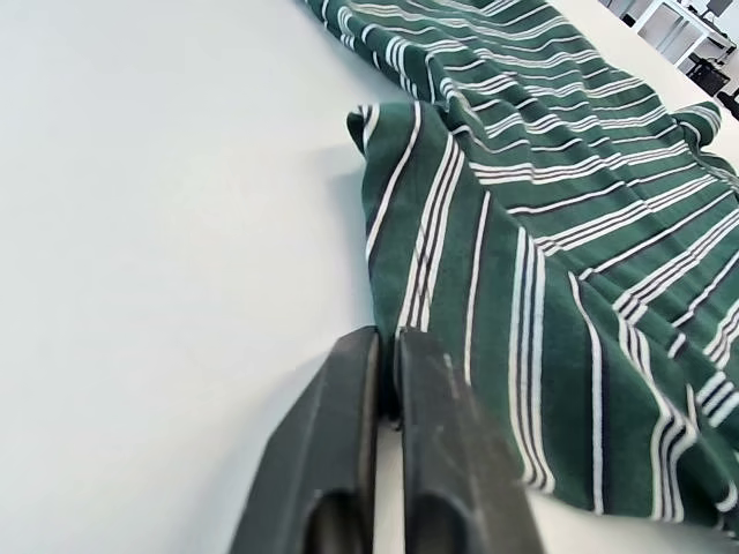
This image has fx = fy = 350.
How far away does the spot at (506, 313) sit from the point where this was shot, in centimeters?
~10.7 centimeters.
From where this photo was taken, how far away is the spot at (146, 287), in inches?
~3.5 inches.
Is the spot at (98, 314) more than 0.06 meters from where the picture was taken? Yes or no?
Yes.
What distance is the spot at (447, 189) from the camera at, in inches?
~4.6 inches.
